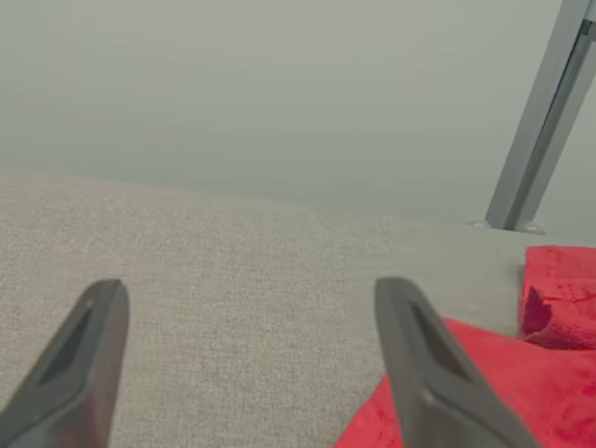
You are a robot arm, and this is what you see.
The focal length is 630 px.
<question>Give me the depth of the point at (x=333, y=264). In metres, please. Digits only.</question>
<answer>0.382</answer>
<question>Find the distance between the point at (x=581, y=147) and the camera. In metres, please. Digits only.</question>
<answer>0.762</answer>
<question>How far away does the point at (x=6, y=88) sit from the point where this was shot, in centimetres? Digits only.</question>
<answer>65.8</answer>
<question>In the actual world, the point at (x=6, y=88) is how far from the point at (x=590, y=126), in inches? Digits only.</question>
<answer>26.0</answer>
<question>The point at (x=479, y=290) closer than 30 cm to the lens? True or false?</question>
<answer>False</answer>
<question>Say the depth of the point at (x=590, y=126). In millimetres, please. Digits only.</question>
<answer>748</answer>
